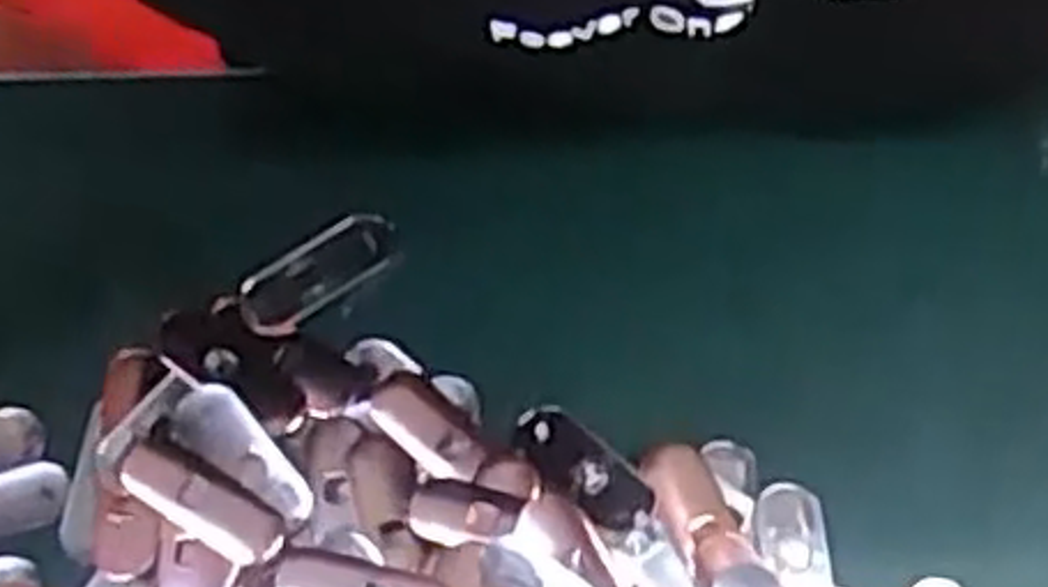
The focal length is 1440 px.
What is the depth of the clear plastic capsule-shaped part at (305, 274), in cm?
43.3
